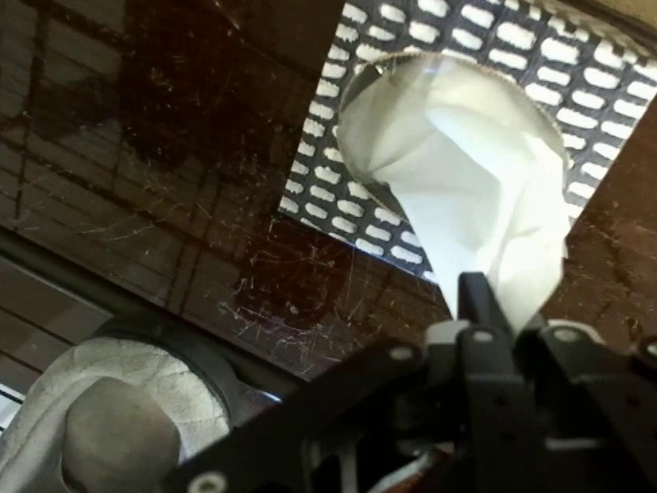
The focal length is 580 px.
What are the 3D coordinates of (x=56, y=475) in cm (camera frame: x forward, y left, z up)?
(30.0, 13.1, -11.2)

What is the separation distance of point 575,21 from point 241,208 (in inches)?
10.67

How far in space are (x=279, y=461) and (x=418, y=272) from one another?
16.1 cm

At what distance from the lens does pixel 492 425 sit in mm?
90

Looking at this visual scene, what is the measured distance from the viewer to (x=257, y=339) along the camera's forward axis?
0.468 metres

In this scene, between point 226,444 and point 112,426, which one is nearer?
point 226,444

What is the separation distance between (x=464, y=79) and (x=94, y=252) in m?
0.359

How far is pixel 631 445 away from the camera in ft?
0.272

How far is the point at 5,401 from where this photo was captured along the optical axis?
13.96 inches

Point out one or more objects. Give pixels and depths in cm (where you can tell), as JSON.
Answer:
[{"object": "black-and-white napkin box", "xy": [415, 31], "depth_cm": 20.4}, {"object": "white napkin", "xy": [487, 191]}]

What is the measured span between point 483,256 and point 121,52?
31.8cm

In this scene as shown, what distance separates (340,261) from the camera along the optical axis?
1.348 ft

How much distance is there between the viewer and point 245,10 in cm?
35.4

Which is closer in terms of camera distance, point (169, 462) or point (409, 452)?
point (409, 452)

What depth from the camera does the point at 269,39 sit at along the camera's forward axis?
357 mm

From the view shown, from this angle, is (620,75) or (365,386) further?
(620,75)

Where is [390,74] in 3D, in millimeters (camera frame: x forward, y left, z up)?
(220, -24, 65)

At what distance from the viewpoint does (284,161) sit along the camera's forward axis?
1.281 ft
